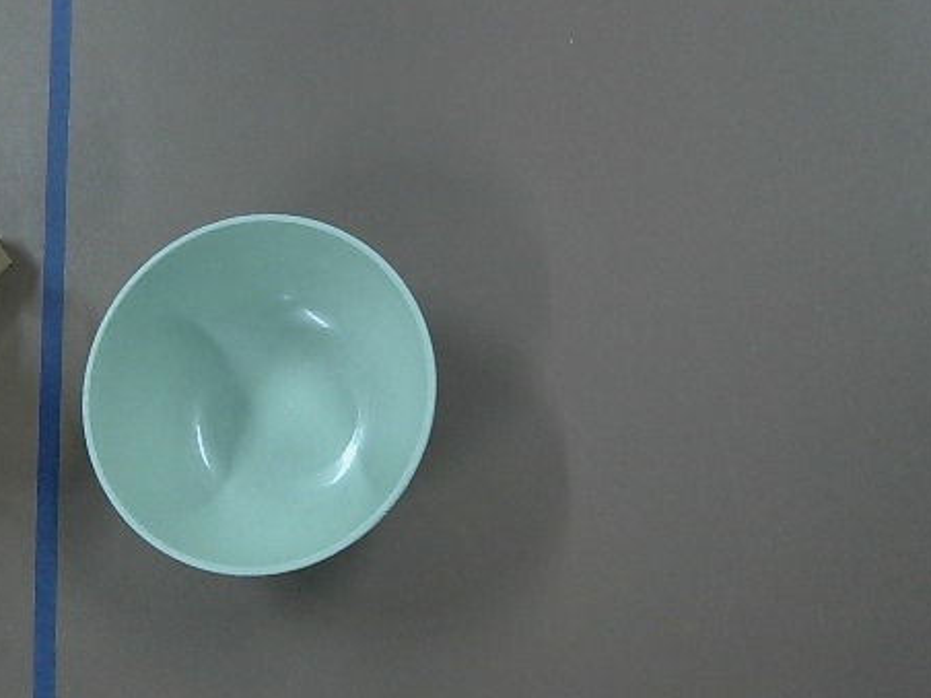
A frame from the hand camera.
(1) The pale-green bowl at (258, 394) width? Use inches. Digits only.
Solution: 5.3
